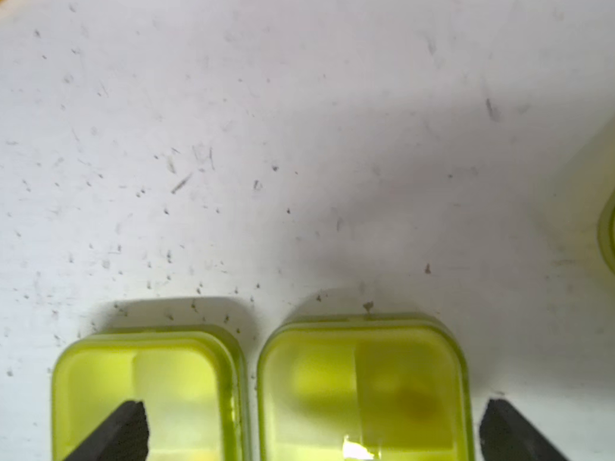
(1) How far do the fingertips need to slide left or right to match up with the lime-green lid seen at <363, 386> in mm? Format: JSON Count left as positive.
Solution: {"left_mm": -15}
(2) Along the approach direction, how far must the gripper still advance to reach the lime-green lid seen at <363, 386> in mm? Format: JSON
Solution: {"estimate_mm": 28}
